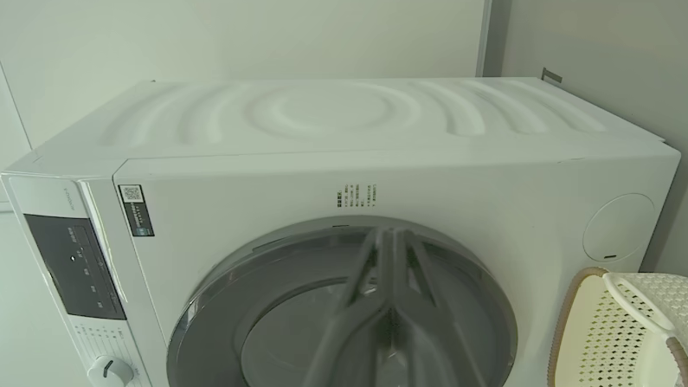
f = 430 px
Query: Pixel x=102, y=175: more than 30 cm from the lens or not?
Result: Yes
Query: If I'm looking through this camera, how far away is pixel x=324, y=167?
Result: 46.3 cm
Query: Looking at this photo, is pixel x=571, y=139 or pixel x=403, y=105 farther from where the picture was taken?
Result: Pixel x=403, y=105
